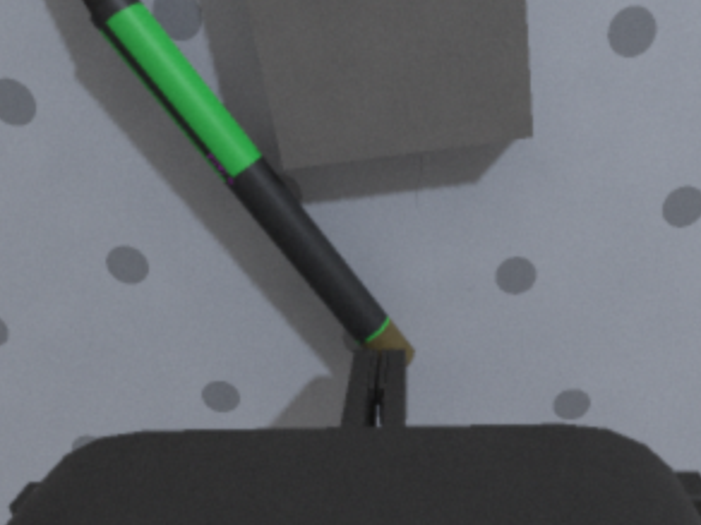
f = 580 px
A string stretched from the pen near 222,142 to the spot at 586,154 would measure 7.7 centimetres.
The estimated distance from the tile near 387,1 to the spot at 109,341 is 10.6 centimetres.
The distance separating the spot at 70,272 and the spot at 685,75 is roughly 14.5 centimetres.
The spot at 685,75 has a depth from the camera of 11.4 centimetres.
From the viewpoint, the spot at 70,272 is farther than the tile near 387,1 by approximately 4.0 centimetres.
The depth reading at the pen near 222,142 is 12.1 centimetres.
